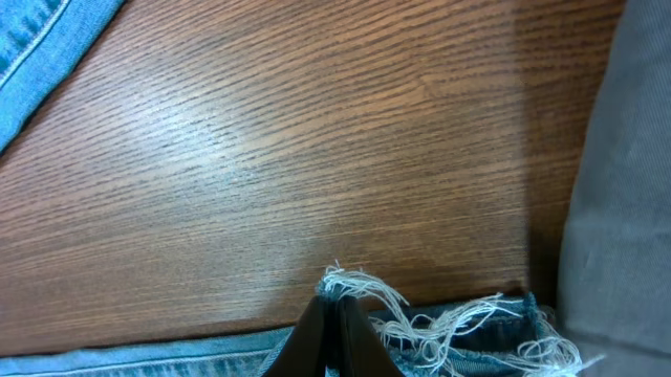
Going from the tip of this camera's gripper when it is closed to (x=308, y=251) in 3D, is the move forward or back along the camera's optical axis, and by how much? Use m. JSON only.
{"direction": "forward", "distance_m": 0.059}

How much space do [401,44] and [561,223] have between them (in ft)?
0.290

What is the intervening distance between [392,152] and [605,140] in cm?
6.6

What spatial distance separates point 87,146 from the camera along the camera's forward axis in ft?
0.566

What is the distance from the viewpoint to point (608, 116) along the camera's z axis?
0.095 m

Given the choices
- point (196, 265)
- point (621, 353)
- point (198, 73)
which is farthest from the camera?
point (196, 265)

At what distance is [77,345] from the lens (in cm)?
21.2

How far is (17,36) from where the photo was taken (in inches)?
6.40

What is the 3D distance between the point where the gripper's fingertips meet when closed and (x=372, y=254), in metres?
0.054

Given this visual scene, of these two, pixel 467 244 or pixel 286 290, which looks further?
pixel 286 290

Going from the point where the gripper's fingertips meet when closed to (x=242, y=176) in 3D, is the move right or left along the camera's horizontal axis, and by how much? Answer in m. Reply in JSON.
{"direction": "left", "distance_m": 0.040}

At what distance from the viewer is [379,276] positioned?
0.484 feet

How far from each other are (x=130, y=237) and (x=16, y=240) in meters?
0.087

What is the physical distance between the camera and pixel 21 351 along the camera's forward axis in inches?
8.94

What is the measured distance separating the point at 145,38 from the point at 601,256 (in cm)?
19.5

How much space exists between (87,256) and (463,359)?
0.202 metres

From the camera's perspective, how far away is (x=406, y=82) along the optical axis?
0.127 metres

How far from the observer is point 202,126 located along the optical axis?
0.153 metres

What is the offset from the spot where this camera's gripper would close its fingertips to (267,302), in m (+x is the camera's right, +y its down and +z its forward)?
(-0.031, 0.021, 0.071)

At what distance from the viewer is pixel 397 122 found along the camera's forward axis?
13.1cm

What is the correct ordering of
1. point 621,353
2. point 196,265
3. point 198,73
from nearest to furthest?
point 621,353
point 198,73
point 196,265

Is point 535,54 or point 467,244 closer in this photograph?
point 535,54

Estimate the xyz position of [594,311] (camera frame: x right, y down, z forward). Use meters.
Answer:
(0.088, 0.042, 0.113)

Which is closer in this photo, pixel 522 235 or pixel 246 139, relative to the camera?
pixel 522 235

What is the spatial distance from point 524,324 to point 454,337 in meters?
0.028

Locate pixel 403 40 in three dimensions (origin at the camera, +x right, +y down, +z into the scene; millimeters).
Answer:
(26, -54, 124)

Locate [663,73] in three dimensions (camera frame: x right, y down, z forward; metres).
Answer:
(0.081, -0.028, 0.083)
